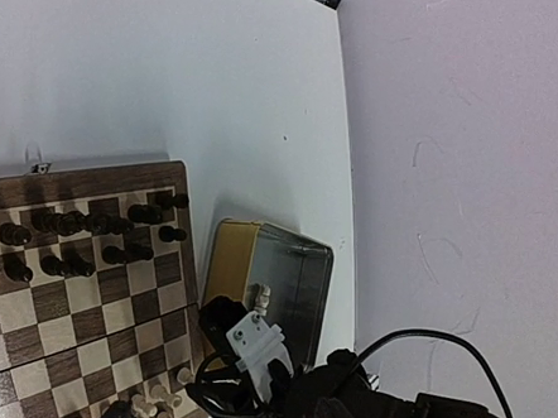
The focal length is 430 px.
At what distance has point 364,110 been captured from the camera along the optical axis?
76.6 cm

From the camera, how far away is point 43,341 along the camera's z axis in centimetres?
29.2

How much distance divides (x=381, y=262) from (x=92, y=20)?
0.639 metres

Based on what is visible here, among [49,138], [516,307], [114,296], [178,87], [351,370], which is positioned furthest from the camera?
[516,307]

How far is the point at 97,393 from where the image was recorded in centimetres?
33.1

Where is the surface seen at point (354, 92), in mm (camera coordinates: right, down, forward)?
(142, -213, 772)

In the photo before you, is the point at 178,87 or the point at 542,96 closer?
the point at 178,87

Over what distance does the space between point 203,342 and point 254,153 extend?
0.240 meters

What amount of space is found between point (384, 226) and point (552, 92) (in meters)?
0.382

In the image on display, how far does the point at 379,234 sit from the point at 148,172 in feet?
1.701

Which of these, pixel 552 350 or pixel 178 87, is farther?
pixel 552 350

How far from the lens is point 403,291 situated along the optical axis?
0.776 meters

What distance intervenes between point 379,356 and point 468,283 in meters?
0.244

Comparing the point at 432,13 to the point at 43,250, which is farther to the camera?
the point at 432,13

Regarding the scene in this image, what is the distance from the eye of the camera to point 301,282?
614 mm

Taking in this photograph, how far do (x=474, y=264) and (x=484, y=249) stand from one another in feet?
0.106

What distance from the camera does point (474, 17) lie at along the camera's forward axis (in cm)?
62.3

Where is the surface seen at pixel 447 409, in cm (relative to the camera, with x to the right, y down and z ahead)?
(11.8, 13.6, 26.0)

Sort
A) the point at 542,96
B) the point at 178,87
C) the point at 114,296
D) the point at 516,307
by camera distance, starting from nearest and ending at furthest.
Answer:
the point at 114,296 < the point at 178,87 < the point at 542,96 < the point at 516,307

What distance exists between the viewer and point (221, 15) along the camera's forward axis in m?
0.485

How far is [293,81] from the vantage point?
611 millimetres

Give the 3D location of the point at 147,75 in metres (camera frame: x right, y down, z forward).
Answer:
(-0.130, -0.134, 0.400)

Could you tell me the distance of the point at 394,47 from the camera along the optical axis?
713mm
